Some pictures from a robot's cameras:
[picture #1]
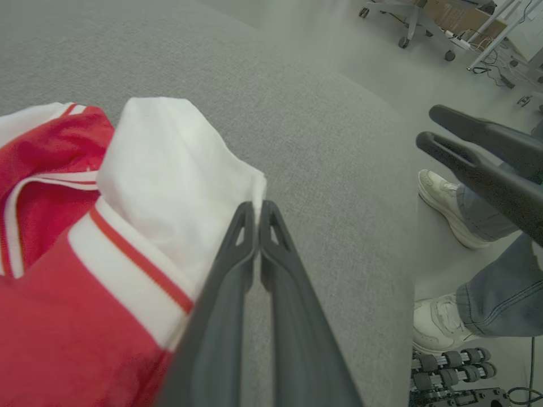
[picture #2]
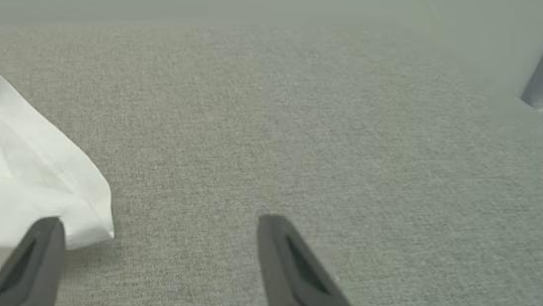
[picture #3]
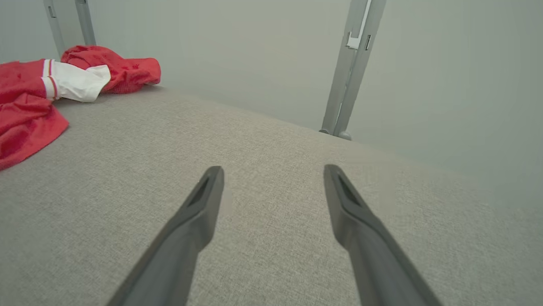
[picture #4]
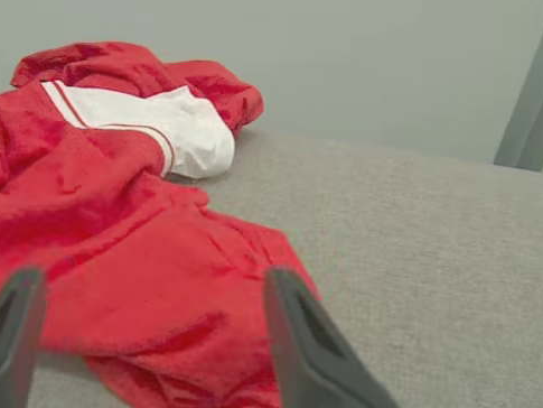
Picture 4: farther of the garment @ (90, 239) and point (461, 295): point (461, 295)
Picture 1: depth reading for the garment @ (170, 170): 124 millimeters
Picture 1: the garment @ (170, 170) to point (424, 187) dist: 919 millimeters
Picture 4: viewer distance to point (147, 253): 254 millimeters
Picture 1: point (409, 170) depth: 314 millimeters
